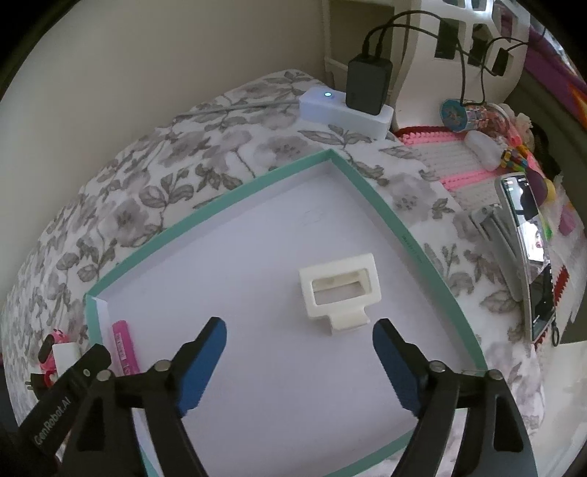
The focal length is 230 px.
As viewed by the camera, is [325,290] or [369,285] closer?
[369,285]

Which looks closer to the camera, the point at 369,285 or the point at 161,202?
the point at 369,285

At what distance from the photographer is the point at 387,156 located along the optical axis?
22.4cm

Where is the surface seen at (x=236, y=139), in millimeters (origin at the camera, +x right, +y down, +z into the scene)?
(-78, -152, 252)

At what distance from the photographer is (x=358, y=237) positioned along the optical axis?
187mm

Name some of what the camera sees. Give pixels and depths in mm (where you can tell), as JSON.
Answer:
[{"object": "phone", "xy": [528, 250]}, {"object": "black plug", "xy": [368, 87], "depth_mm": 181}, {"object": "white plastic bracket", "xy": [339, 289]}, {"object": "white power strip", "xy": [345, 109], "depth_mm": 222}]

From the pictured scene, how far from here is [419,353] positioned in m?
0.074

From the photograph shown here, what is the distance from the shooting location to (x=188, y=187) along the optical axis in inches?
8.98

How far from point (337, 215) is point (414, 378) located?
156 millimetres

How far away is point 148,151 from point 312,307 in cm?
34.9

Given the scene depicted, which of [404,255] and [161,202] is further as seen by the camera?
[161,202]

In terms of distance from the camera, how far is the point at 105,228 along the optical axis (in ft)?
0.713

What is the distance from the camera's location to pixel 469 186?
21.9 centimetres

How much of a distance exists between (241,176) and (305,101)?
13.0 centimetres

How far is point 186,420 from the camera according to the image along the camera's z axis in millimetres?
139

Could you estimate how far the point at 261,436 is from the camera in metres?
0.133

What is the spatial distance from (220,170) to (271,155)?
6.0cm

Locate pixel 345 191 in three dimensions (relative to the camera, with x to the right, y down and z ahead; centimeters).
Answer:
(4.5, -6.4, 20.4)
